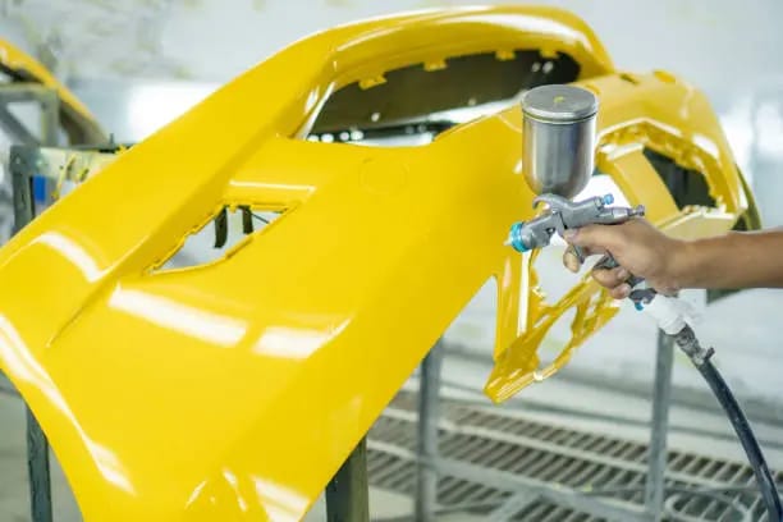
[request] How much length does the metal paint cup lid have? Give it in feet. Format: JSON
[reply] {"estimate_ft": 0.3}
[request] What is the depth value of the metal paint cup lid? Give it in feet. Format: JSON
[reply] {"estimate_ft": 5.1}
